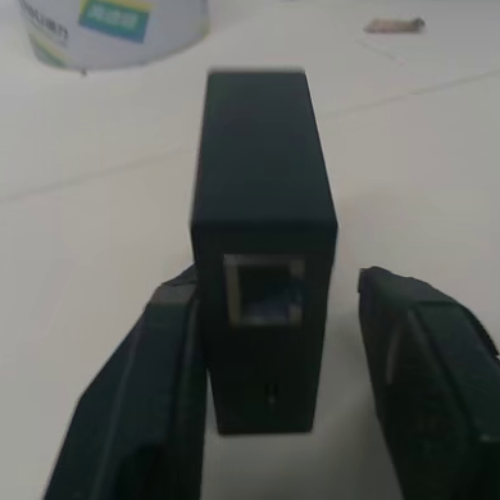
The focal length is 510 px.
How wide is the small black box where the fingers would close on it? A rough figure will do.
Just about 0.02 meters.

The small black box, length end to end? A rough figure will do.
Best guess, 0.07 meters.

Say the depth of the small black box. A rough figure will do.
Somewhere near 0.07 meters.

